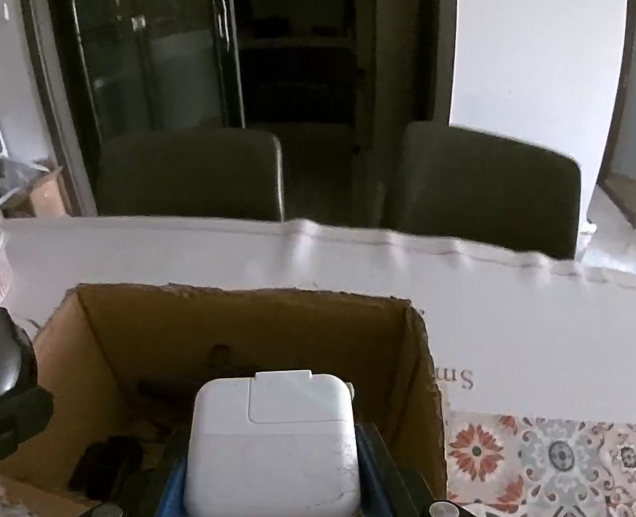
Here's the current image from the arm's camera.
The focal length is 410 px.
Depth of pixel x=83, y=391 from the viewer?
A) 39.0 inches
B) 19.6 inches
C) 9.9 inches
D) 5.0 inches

C

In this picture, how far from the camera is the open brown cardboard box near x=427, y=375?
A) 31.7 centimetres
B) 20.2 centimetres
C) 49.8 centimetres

B

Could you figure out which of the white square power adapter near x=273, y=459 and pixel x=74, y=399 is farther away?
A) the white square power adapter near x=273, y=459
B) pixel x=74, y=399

B

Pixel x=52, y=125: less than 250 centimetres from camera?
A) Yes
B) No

A

